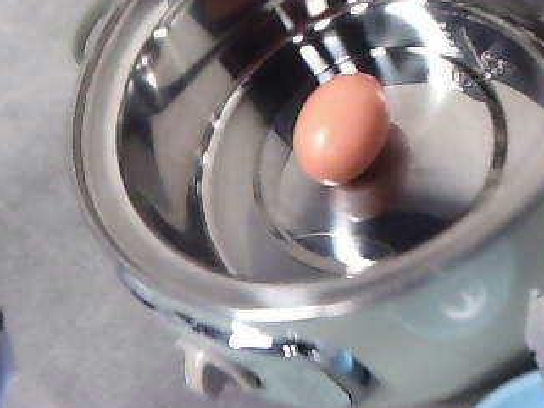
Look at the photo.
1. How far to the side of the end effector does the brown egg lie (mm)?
30 to the right
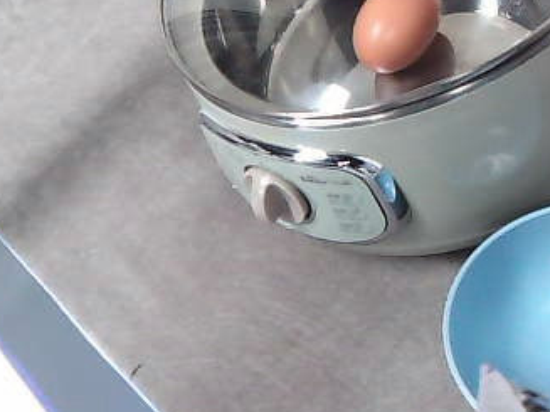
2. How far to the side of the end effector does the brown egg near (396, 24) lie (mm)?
88 to the right
